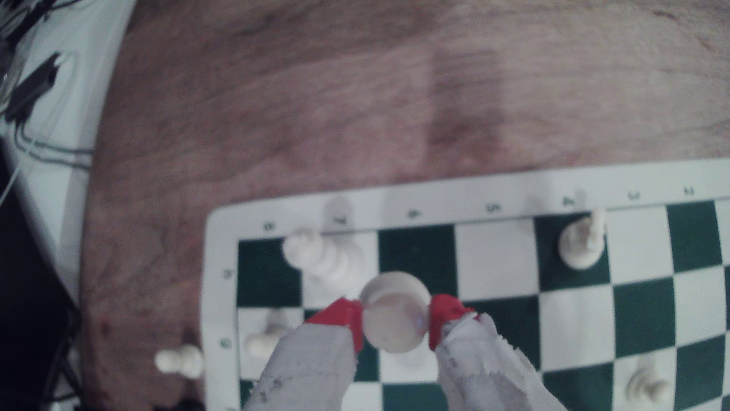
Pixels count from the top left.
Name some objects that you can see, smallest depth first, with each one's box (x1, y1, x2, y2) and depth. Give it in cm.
1. green and white chessboard: [201, 159, 730, 411], 19.2 cm
2. black cable adapter: [5, 52, 60, 124], 32.6 cm

